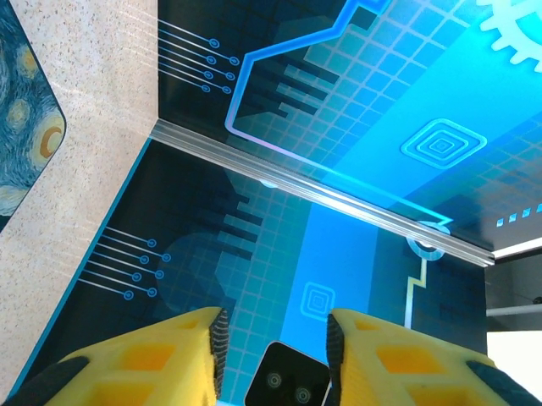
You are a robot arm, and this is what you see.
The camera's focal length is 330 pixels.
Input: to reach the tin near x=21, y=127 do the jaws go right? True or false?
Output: false
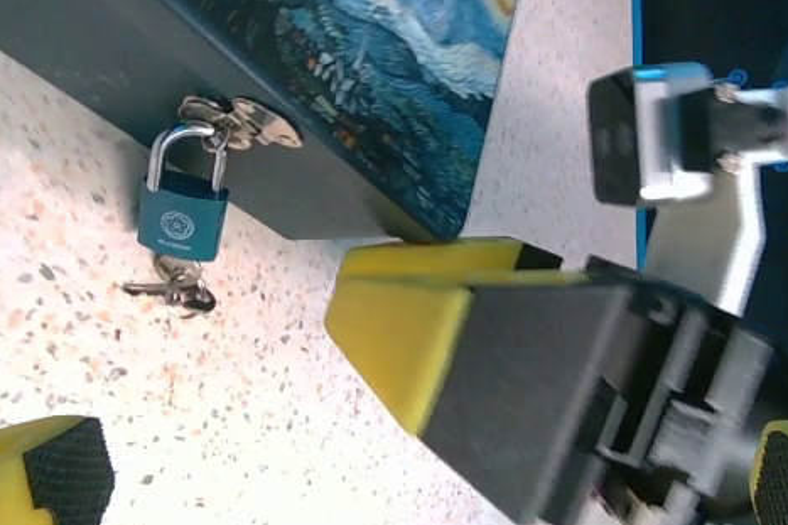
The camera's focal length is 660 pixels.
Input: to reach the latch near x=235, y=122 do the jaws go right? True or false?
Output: false
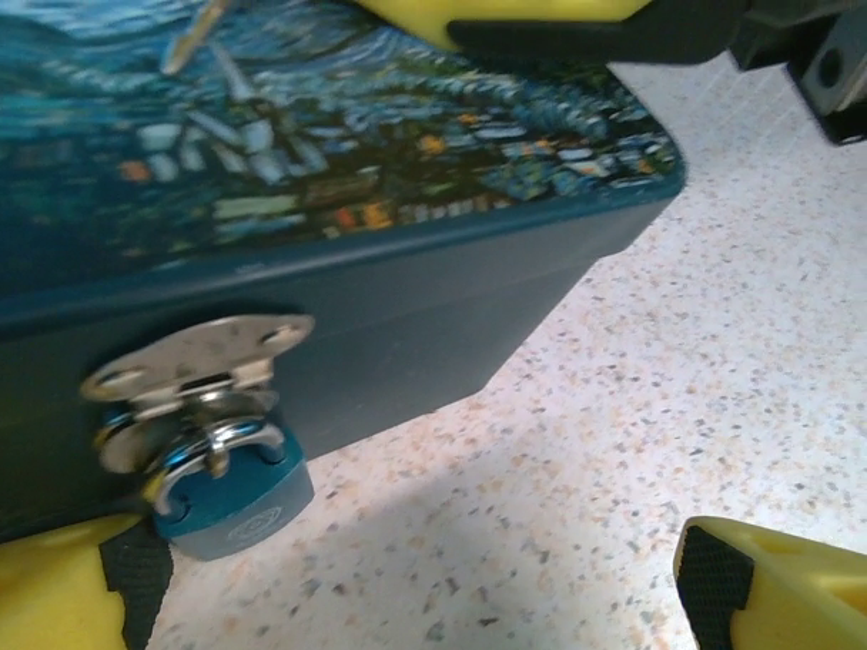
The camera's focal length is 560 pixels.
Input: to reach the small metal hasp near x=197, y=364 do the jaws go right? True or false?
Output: false
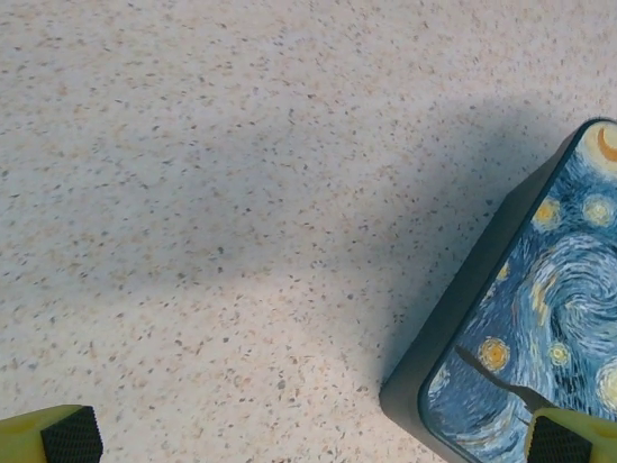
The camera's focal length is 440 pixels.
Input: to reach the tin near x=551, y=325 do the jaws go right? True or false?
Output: true
